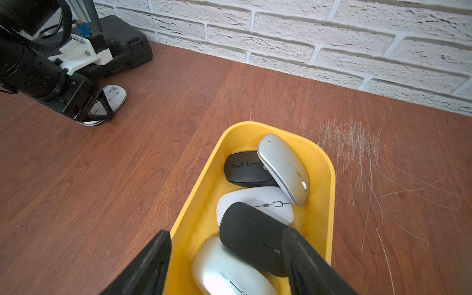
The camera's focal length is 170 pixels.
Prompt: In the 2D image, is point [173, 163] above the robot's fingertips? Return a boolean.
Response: True.

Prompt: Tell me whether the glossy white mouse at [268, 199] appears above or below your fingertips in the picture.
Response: In the picture, the glossy white mouse at [268, 199] is above the fingertips.

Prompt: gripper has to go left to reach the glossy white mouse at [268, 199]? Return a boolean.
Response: false

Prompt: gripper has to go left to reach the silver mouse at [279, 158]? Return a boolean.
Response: false

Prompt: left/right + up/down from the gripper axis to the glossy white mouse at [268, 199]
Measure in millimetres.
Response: The sideways and vertical offset from the gripper's axis to the glossy white mouse at [268, 199] is 57 mm right and 86 mm down.

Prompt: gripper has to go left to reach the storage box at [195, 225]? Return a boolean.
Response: true

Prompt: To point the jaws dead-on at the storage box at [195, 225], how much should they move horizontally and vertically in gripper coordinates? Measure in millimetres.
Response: The alignment correction needed for the storage box at [195, 225] in the gripper's own frame is 47 mm left and 115 mm down.

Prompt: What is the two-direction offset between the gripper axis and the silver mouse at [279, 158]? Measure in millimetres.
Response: In the gripper frame, pointing the fingers straight at the silver mouse at [279, 158] calls for a shift of 72 mm right and 34 mm down.

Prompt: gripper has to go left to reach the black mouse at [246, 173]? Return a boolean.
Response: false

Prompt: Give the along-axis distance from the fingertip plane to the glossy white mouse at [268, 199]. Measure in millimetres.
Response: In the pointing direction, the distance still to close between the jaws and the glossy white mouse at [268, 199] is 121 mm.

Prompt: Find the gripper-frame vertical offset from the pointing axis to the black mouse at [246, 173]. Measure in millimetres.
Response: The gripper's vertical error to the black mouse at [246, 173], expressed in its own frame, is 67 mm down.

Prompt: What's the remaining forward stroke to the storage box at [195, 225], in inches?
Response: To be level with the storage box at [195, 225], the gripper must still advance 4.0 in.

